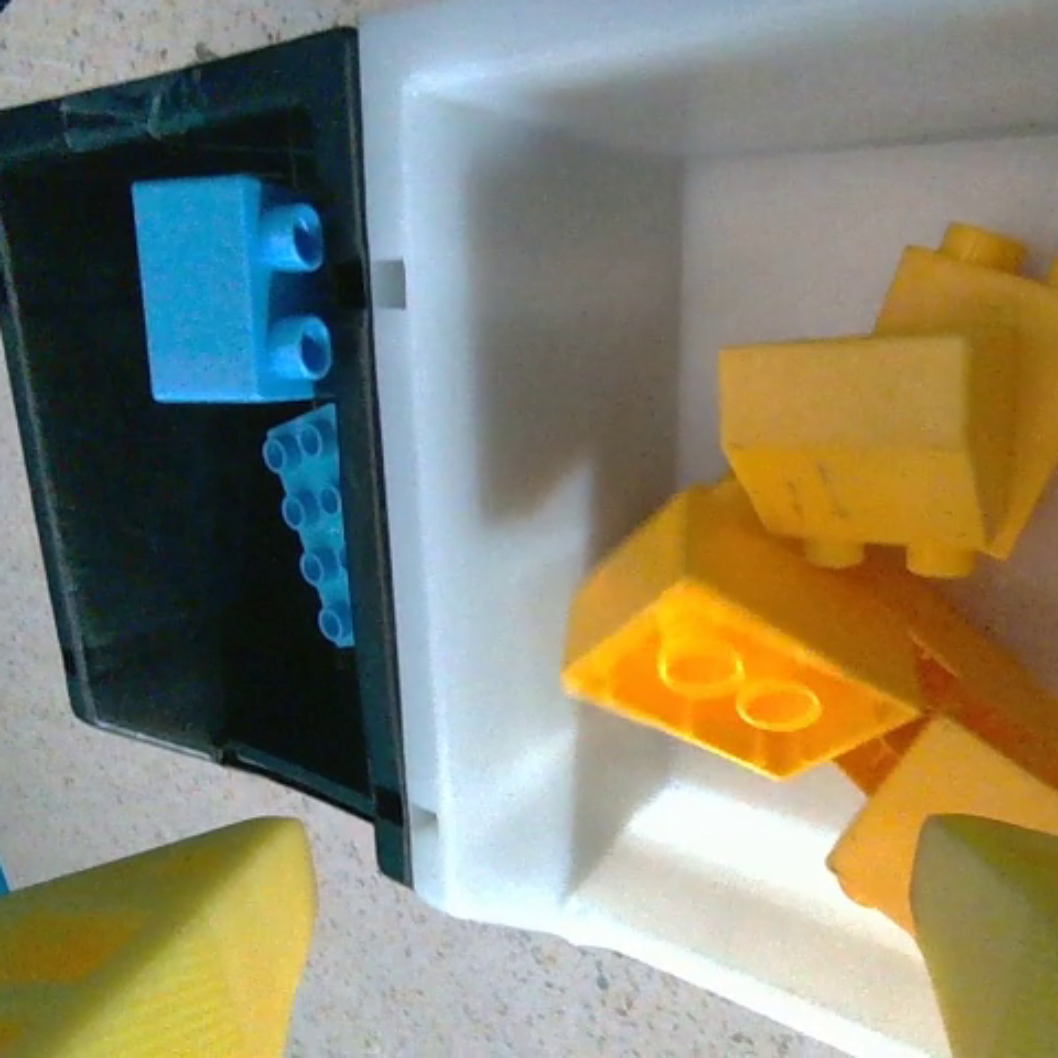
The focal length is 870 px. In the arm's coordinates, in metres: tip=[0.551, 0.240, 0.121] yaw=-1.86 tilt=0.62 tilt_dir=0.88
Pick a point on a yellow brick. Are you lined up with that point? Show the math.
Yellow brick: pixel (730, 644)
Going straight down, the gripper lands at: (786, 699)
Error right in the image ~ -0.007 m
Error up in the image ~ 0.009 m
Image right, in the arm's axes = (cos(yaw), sin(yaw)) = (cos(-1.86), sin(-1.86)) = (-0.285, -0.958)
Image up, in the arm's axes = (-sin(yaw), cos(yaw)) = (0.958, -0.285)
Move = error right * image right + error up * image up = -0.007 * (-0.285, -0.958) + 0.009 * (0.958, -0.285) = (0.011, 0.004) m
Target = tip + move = (0.551, 0.240) + (0.011, 0.004) = (0.562, 0.244) m
Length of the move = sqrt(0.011**2 + 0.004**2) = 0.012 m
Lined up (within 0.02 m)? 0.012 < 0.02, so yes
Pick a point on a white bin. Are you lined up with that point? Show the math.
White bin: pixel (622, 188)
Going straight down, the gripper lands at: (786, 699)
Error right in the image ~ -0.043 m
Error up in the image ~ 0.081 m
Image right, in the arm's axes = (cos(yaw), sin(yaw)) = (cos(-1.86), sin(-1.86)) = (-0.285, -0.958)
Image up, in the arm's axes = (-sin(yaw), cos(yaw)) = (0.958, -0.285)
Move = error right * image right + error up * image up = -0.043 * (-0.285, -0.958) + 0.081 * (0.958, -0.285) = (0.090, 0.018) m
Target = tip + move = (0.551, 0.240) + (0.090, 0.018) = (0.641, 0.258) m
Length of the move = sqrt(0.090**2 + 0.018**2) = 0.092 m
Lined up (within 0.02 m)? 0.092 >= 0.02, so no
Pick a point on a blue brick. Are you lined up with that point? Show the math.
Blue brick: pixel (230, 247)
Going straight down, the gripper lands at: (786, 699)
Error right in the image ~ -0.069 m
Error up in the image ~ 0.068 m
Image right, in the arm's axes = (cos(yaw), sin(yaw)) = (cos(-1.86), sin(-1.86)) = (-0.285, -0.958)
Image up, in the arm's axes = (-sin(yaw), cos(yaw)) = (0.958, -0.285)
Move = error right * image right + error up * image up = -0.069 * (-0.285, -0.958) + 0.068 * (0.958, -0.285) = (0.085, 0.047) m
Target = tip + move = (0.551, 0.240) + (0.085, 0.047) = (0.636, 0.287) m
Length of the move = sqrt(0.085**2 + 0.047**2) = 0.097 m
Lined up (within 0.02 m)? 0.097 >= 0.02, so no
